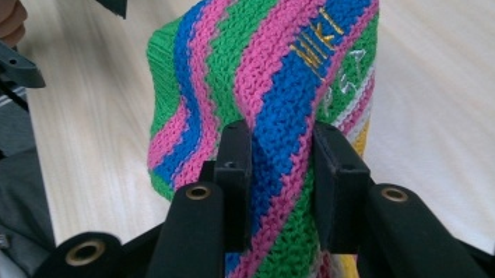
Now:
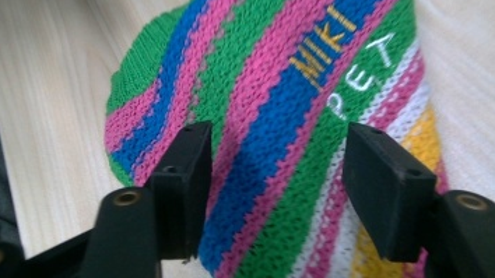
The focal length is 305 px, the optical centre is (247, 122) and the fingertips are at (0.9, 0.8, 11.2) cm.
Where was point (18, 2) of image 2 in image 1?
[55, 62]
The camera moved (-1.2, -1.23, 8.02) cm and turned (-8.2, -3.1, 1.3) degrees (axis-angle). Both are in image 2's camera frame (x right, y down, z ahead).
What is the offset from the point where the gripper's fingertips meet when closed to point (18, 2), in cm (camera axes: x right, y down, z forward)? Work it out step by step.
Match in image 1: (55, 62)
Lens distortion: small
With the camera's turn undone = (55, 62) rotated by (8.2, 3.1, -1.3) degrees = (69, 22)
Parallax in x = 69 - 18 = 51 px
Pixels from centre = 69 - 247 = -178 px
Depth = (focal length * move right - pixels from centre * move ahead) / parallax = (305 * (-1.2) - (-178) * 8.02) / 51 = (-366 - (-1427.56)) / 51 = 1061.56 / 51 = 20.8 cm
Right of the camera ~ -15.8 cm
Down from the camera ~ -8.3 cm
From the fingertips = (right, down, depth) - fingertips = (-15.8, -8.3, 20.8) - (0.9, 0.8, 11.2) = (-16.7, -9.1, 9.6) cm
Between the fingers? no
